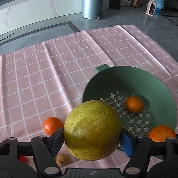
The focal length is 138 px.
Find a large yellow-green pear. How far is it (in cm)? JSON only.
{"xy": [92, 129], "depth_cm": 11.4}
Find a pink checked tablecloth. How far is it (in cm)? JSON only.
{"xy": [18, 89], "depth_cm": 34.3}
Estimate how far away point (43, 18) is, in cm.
132.7
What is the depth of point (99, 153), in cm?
11.7
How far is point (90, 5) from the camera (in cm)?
124.3
